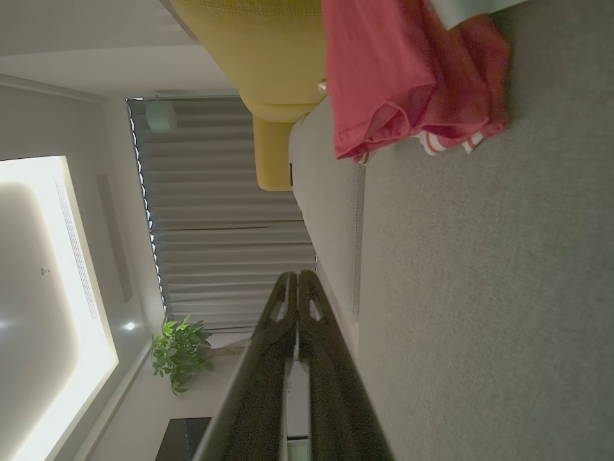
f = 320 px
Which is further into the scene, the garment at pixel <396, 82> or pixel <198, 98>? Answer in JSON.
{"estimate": "pixel <198, 98>"}
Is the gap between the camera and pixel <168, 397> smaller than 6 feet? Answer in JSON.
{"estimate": false}
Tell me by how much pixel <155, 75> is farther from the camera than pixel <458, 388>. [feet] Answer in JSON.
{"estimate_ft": 7.2}
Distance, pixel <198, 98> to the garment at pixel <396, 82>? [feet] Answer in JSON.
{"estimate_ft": 12.6}
